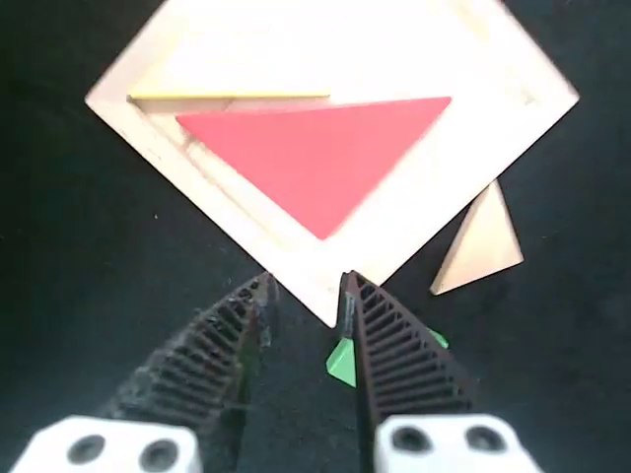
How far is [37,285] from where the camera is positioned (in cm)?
17.4

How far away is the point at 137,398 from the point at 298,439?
12.9cm

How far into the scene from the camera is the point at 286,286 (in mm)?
177

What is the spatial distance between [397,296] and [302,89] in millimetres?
89

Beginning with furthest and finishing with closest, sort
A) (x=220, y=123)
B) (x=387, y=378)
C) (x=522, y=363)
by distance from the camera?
(x=522, y=363) > (x=220, y=123) > (x=387, y=378)

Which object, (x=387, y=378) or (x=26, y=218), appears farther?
(x=26, y=218)

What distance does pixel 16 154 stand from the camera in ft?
0.53

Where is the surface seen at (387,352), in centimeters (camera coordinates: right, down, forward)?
(1.7, 2.7, 9.9)

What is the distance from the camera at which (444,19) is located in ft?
0.51

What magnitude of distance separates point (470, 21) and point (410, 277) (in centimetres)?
9.6

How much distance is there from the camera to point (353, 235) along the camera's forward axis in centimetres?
17.3

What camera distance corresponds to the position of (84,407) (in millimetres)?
190

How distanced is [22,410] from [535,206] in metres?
0.23

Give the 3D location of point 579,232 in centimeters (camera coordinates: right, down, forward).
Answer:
(10.6, 0.1, 17.8)

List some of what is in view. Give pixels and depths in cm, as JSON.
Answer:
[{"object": "pale tan triangle", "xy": [483, 246], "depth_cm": 17.7}, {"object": "large red triangle", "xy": [315, 158], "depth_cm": 16.4}]

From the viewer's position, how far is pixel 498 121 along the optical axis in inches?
6.42

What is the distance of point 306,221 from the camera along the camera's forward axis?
0.17m

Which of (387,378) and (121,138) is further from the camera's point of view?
(121,138)
